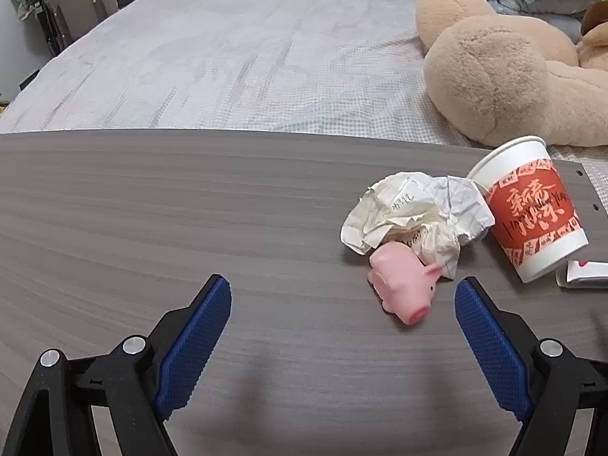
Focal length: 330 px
<question>Would shifting the small pink pig toy at (402, 283) to the right, in the camera's view, reduce its clearance from the big tan teddy bear at (584, 85)?</question>
<answer>yes</answer>
<question>Which side of the small pink pig toy at (402, 283), left or right from the camera's view, is farther from the big tan teddy bear at (584, 85) for a hand to reach in?</question>
<answer>left</answer>
